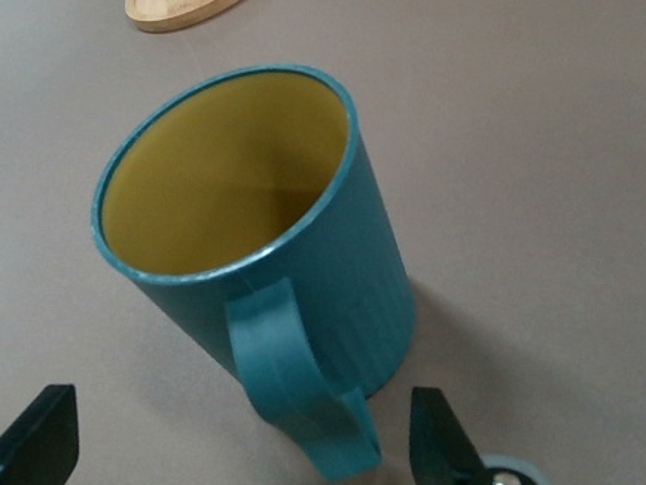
I'd like the distance from the camera to the cup. Measure in centimeters. Just the number.
22.7
